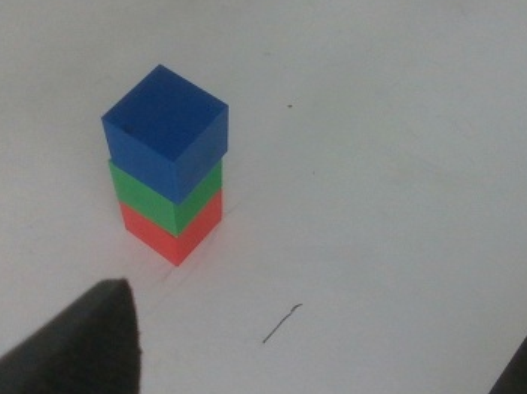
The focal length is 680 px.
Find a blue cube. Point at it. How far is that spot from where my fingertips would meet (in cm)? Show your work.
Where the fingertips would meet: at (355, 317), depth: about 11.9 cm
Blue cube: at (167, 121), depth: about 38.9 cm
Ahead = object depth - fingertip depth = 38.9 - 11.9 = 27.0 cm
Right of the fingertips: about -9.9 cm
Down from the fingertips: about -4.7 cm
Total distance = sqrt(ahead^2 + right^2 + down^2) = sqrt(27.0^2 + (-9.9)^2 + (-4.7)^2) = 29.1 cm
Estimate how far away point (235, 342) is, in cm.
47.9
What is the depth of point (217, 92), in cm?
59.9
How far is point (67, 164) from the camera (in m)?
0.547
